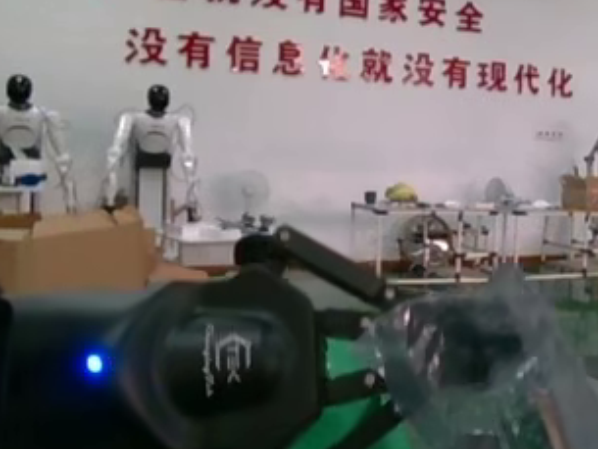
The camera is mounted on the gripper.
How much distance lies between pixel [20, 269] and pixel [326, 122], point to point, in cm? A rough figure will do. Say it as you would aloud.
five hundred seventy-seven centimetres
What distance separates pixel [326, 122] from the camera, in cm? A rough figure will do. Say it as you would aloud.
seven hundred eighteen centimetres
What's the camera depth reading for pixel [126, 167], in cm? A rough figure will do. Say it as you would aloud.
six hundred thirty-two centimetres
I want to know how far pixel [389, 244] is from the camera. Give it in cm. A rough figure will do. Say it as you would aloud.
seven hundred nineteen centimetres
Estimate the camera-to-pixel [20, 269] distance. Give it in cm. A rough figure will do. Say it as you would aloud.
one hundred fifty-six centimetres
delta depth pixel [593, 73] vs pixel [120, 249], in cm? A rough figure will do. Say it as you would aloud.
six hundred centimetres
